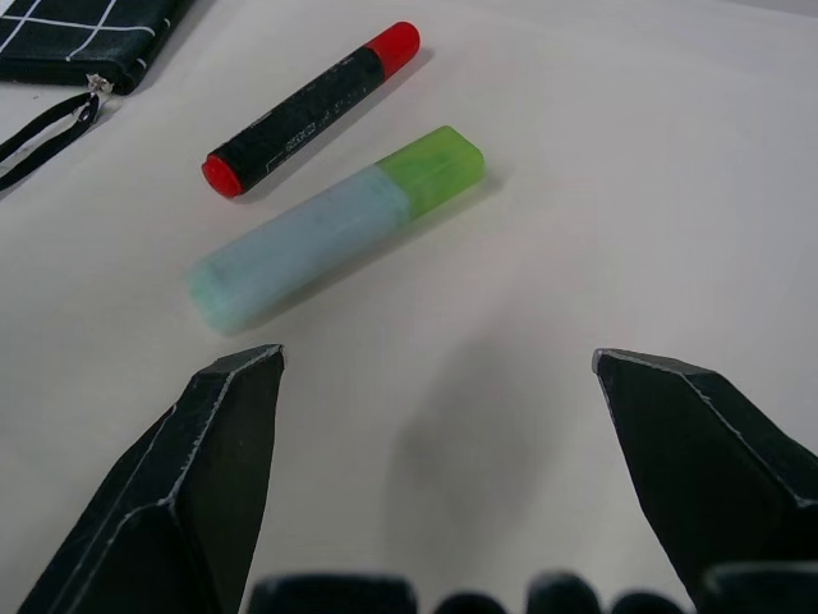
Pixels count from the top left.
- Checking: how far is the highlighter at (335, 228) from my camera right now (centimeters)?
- 18.3 centimeters
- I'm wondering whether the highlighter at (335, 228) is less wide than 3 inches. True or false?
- True
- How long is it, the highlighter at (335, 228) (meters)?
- 0.119 meters
